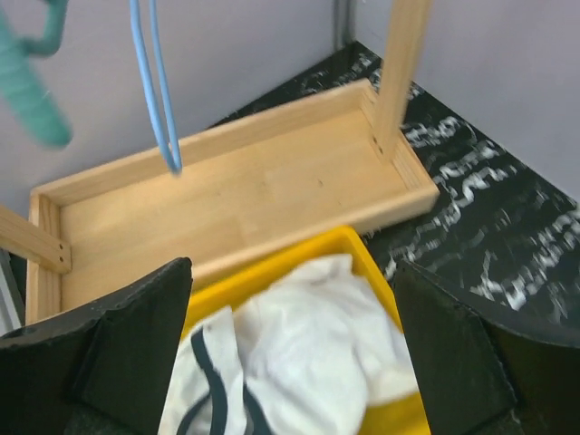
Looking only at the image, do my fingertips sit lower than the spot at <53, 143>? yes
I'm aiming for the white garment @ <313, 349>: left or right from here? right
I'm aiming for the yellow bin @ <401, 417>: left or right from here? right
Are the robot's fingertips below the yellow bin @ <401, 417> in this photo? no
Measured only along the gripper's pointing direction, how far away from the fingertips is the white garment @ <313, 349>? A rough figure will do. about 6 cm
